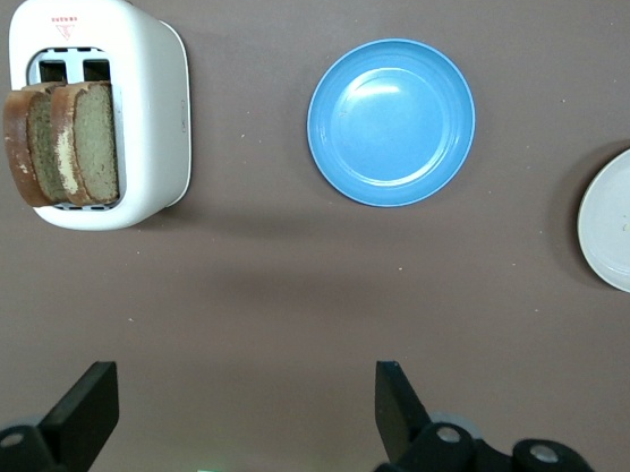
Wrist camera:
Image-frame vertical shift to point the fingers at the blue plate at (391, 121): up
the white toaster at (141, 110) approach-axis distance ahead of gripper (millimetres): 253
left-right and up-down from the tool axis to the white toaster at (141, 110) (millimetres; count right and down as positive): -115, -129
